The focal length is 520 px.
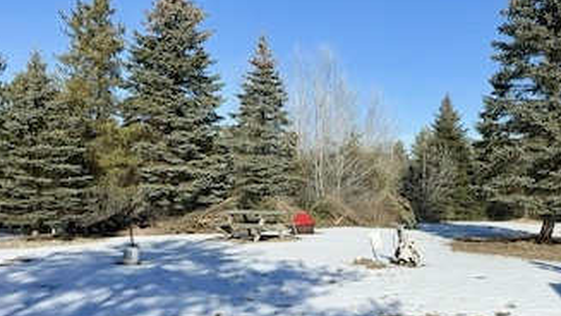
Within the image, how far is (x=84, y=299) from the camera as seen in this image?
27.2 feet

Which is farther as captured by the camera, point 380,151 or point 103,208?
point 380,151

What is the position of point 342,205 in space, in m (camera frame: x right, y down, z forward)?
(3.33, 2.52, 27.44)

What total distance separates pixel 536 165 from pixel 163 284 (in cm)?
1080

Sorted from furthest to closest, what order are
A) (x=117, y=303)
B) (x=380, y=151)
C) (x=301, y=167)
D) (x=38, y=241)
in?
(x=380, y=151)
(x=301, y=167)
(x=38, y=241)
(x=117, y=303)

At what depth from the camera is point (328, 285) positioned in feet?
29.9

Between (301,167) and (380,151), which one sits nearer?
(301,167)

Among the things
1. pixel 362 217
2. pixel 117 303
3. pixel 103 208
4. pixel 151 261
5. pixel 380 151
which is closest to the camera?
pixel 117 303

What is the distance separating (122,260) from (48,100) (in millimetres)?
10786

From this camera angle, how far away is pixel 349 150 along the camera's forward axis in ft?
113

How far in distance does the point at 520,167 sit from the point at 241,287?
9.67 metres

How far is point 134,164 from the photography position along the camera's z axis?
24705 mm

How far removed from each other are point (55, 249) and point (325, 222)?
550 inches

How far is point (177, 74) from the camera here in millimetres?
24780

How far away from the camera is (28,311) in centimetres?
758

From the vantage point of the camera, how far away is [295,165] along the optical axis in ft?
97.1

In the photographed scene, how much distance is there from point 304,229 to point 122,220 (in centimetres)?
778

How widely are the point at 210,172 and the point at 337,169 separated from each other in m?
11.4

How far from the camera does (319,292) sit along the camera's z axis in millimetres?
8556

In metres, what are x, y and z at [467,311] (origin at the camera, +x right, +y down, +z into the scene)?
(2.60, 2.14, 6.86)

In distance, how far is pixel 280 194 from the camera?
88.3 feet

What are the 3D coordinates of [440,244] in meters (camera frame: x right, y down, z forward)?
(5.18, 2.80, 16.24)

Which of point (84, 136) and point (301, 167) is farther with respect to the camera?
point (301, 167)
